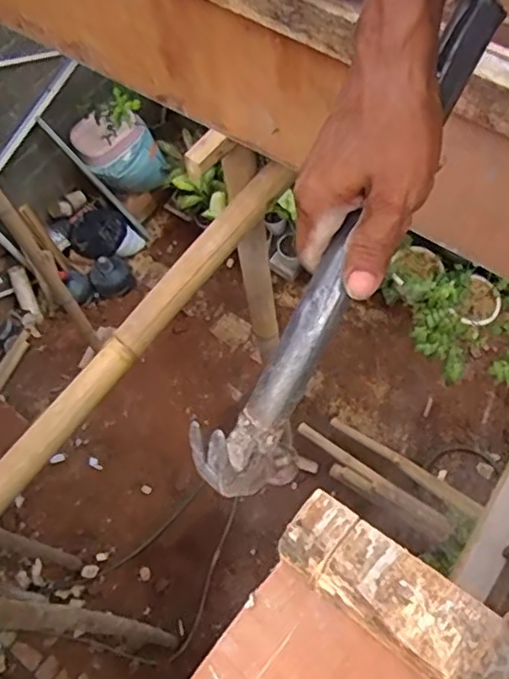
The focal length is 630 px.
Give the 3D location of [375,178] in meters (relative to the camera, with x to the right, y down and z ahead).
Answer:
(0.058, -0.076, 0.297)

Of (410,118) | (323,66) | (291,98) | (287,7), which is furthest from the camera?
(291,98)

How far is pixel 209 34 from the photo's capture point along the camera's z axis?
90.3cm

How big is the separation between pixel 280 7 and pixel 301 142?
0.272 meters

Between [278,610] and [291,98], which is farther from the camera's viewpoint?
[291,98]

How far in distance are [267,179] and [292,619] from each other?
3.017ft

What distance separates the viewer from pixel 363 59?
0.293 m

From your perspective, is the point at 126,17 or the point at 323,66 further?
the point at 126,17

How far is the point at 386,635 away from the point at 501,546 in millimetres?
327

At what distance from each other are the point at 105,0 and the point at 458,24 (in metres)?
0.812

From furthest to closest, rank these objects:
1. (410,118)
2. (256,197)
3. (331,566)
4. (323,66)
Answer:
(256,197), (323,66), (331,566), (410,118)

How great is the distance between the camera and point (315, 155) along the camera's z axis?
1.048ft

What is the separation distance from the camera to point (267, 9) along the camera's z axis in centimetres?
75.2

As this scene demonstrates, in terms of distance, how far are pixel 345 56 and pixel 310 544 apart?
1.835 ft

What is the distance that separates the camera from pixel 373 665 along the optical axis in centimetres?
45.2

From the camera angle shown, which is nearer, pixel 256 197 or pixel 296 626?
pixel 296 626

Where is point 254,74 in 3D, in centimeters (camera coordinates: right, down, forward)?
(0.0, -38.7, 91.3)

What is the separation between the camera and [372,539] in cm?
46.1

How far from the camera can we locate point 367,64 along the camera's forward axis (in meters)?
0.292

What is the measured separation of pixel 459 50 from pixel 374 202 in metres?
0.103

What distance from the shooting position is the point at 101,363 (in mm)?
1113

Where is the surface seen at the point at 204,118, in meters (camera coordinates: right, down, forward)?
(-0.085, -0.374, 1.061)

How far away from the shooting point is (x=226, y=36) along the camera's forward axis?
34.89 inches
